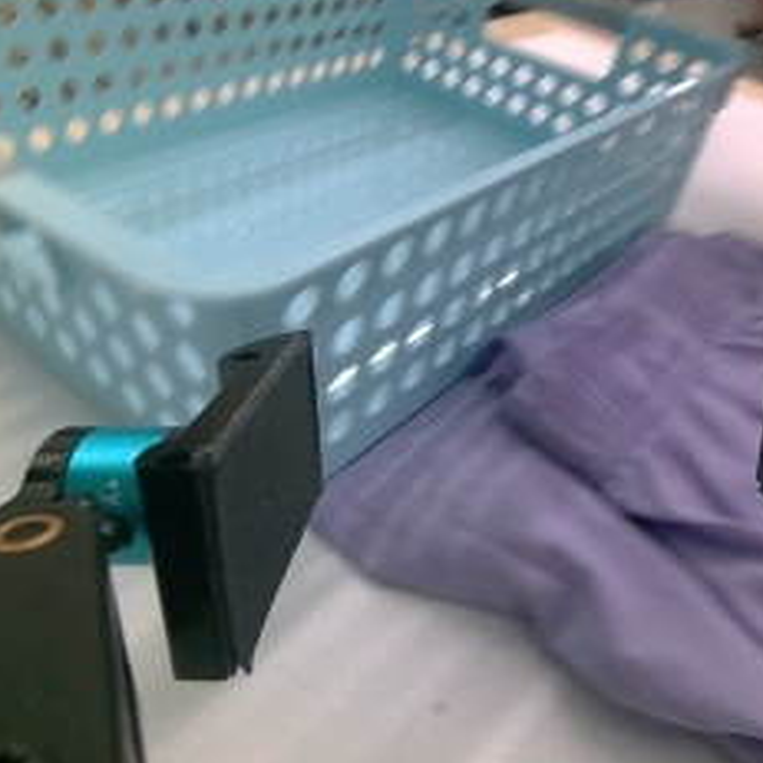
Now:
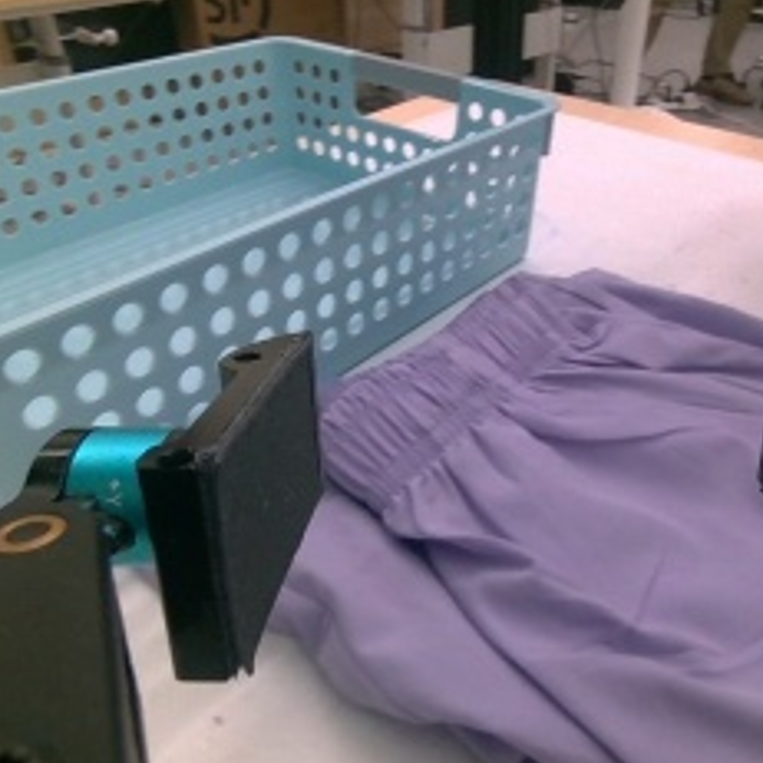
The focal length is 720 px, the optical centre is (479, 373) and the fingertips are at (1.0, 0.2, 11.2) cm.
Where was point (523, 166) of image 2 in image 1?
[693, 125]
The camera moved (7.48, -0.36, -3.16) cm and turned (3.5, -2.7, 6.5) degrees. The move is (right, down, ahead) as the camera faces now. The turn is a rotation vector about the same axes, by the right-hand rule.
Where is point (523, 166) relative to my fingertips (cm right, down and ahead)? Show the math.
Match in image 1: (693, 125)
Lens distortion: small
Without the rotation = (693, 125) rotated by (-3.5, 2.7, -6.5) degrees = (699, 146)
Shift in x = 699 - 523 = 176 px
Pixels from centre = 699 - 479 = 220 px
Depth = (focal length × move right - pixels from centre × move ahead) / shift = (720 × 7.48 - 220 × (-3.16)) / 176 = (5385.6 - (-695.2)) / 176 = 6080.8 / 176 = 34.6 cm
Right of the camera = (x - centre x) × depth / focal length = (523 - 479) × 34.6 / 720 = 2.1 cm
Down from the camera = (y - centre y) × depth / focal length = (166 - 373) × 34.6 / 720 = -9.9 cm
Offset = (right, down, depth) - fingertips = (2.1, -9.9, 34.6) - (1.0, 0.2, 11.2) = (1.1, -10.1, 23.4) cm
Would closing now pinch that exact spot? no
